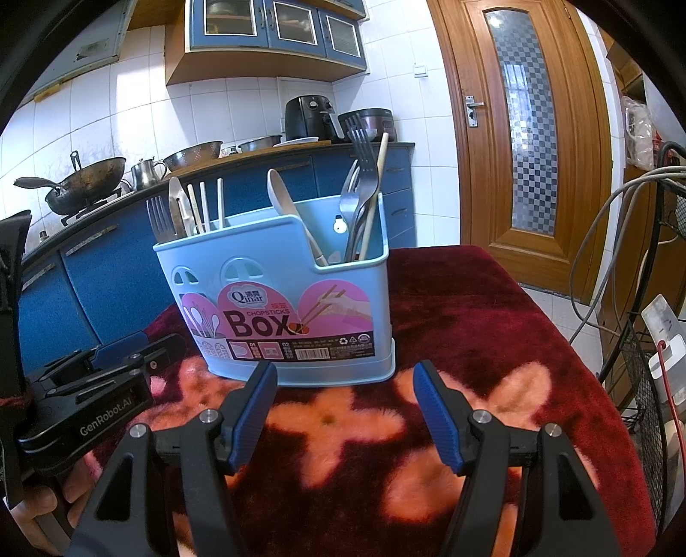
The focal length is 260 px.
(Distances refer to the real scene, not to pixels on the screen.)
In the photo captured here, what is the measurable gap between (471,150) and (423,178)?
1.162ft

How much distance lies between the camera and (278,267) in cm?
16.6

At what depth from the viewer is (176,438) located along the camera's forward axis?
6.4 cm

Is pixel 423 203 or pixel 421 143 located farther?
pixel 423 203

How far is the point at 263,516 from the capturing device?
0.360ft

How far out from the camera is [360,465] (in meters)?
0.139

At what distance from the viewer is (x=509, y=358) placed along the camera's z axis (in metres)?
0.201

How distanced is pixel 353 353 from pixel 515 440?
0.472 feet

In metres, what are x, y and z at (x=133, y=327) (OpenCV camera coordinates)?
(-0.551, 0.079, 0.524)

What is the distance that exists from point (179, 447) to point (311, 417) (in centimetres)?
13.0

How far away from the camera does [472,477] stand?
0.049 m

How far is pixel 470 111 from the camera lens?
1000 millimetres

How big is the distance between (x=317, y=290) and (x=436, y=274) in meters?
0.241

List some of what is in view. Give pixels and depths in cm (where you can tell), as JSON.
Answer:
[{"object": "pale spoon", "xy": [285, 202], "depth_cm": 19.2}, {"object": "red flowered cloth", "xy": [493, 309], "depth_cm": 26.8}, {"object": "fork", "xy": [157, 217], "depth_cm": 18.7}, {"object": "wooden door", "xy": [528, 129], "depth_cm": 86.1}, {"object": "wok", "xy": [86, 182]}]

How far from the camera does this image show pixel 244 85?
966 millimetres

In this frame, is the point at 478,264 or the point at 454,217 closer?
the point at 478,264

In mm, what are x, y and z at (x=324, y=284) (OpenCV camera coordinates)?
(-13, -8, 170)

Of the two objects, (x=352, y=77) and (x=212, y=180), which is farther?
(x=352, y=77)
